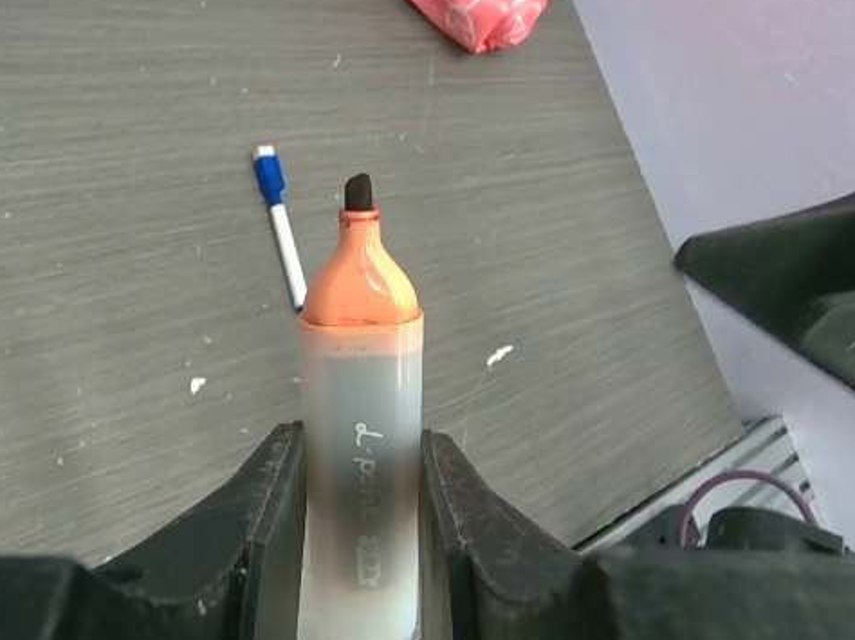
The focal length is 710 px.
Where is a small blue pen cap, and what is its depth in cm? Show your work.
Location: (271, 181)
Endpoints: (261, 146), (278, 205)
Apparent size = √((278 − 261)² + (205 − 146)²) = 61 px
Real size ≈ 3.9 cm
Depth = focal length × real size / apparent size = 710 × 3.9 / 61 = 45.4 cm
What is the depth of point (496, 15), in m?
0.550
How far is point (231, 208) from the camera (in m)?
0.437
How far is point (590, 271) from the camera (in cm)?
61.5
